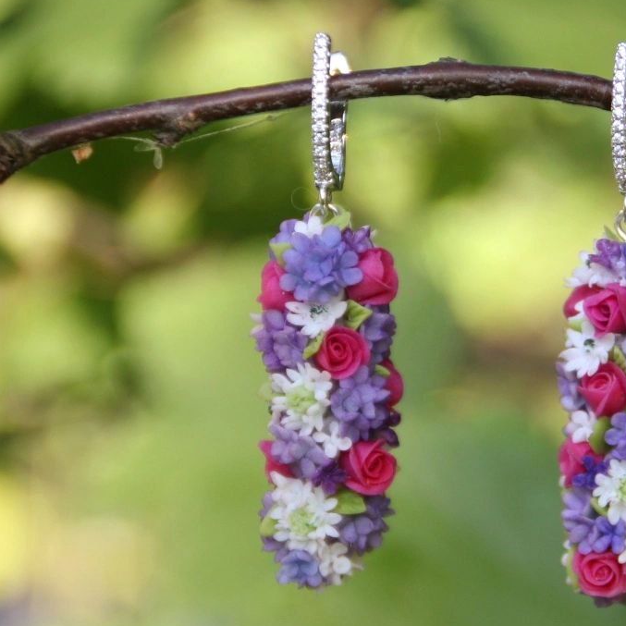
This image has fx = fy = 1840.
Give me the width of the elongated flower cluster pendant at 328,396, please. Measure in cm. Digits only.
1.4
Depth reading at the elongated flower cluster pendant at 328,396 (cm)? Digits only.
19.4
Distance of the silver hoop earring clasp at 623,133 from the lens (cm)? Digits only.
18.8
Determine the length of the elongated flower cluster pendant at 328,396. Measure in cm. Digits only.
4.0
For this image, determine the depth of the purple lilac flower at 319,266. Measure in cm. Digits only.
19.1
